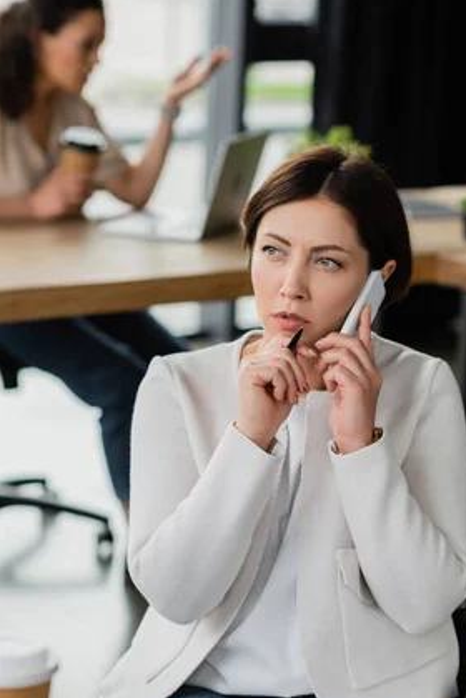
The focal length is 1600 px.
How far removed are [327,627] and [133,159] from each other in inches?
172

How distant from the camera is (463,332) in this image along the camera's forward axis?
3600 mm

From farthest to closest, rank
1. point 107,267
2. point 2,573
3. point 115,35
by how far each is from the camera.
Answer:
1. point 115,35
2. point 2,573
3. point 107,267

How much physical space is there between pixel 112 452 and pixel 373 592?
6.34ft

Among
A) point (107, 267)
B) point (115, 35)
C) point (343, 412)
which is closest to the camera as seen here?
point (343, 412)

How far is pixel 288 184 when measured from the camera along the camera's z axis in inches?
79.5

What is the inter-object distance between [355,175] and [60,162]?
1958 millimetres

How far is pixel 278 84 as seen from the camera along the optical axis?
622cm

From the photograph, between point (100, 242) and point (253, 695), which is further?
point (100, 242)

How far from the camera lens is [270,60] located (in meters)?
6.11

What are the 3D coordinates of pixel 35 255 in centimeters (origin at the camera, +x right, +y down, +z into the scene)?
(-41, -19, 335)

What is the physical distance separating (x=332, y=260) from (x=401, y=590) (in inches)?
16.7

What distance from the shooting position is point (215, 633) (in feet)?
6.31

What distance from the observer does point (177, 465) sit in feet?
6.40

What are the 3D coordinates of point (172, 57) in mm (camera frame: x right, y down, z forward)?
(-229, -1099, 6062)

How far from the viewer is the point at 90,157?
368cm

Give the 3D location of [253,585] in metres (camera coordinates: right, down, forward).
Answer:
(0.03, 0.29, 1.96)

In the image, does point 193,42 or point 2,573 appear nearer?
point 2,573

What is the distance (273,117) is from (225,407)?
4.38 meters

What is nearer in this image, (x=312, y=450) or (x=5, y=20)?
(x=312, y=450)

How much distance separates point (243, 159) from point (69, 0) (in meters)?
0.57

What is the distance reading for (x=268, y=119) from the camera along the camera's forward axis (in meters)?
6.27

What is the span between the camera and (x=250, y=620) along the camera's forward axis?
1.94 m
